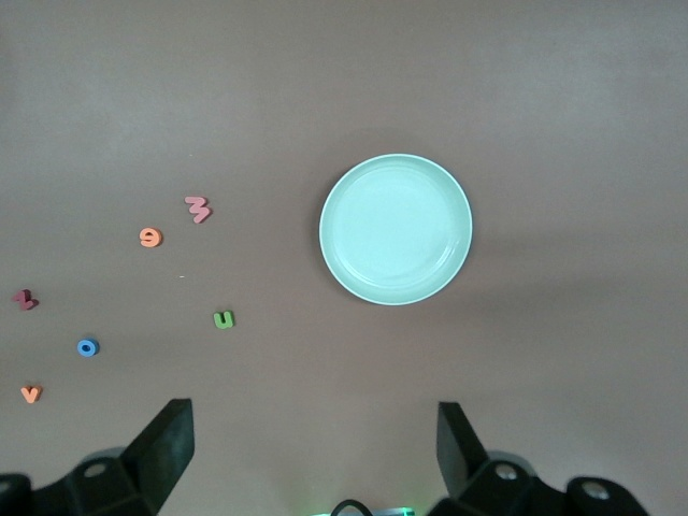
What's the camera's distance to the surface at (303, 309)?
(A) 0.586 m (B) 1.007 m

A

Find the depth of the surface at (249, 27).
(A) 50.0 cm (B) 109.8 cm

A

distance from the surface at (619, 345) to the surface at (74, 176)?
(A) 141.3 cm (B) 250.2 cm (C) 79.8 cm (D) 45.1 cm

C

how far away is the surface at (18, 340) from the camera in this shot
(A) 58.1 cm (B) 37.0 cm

A

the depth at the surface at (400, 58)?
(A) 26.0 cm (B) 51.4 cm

B

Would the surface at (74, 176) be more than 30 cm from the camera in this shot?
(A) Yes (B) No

A

